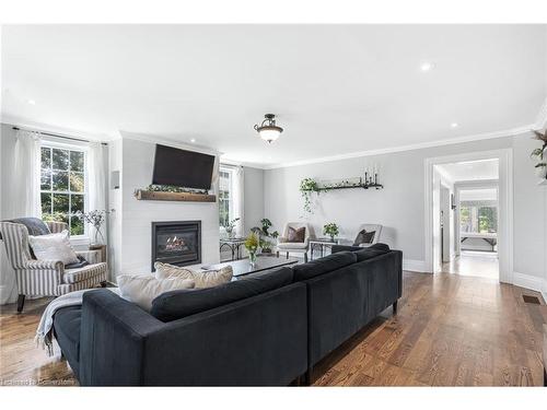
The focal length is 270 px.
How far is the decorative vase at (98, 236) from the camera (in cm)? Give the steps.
Edges: (97, 227), (97, 244)
Physical size ~ 28.2 cm
Apparent size = 244 - 227 = 17 px
Depth = focal length * physical size / apparent size = 270 * 28.2 / 17 = 447.9 cm
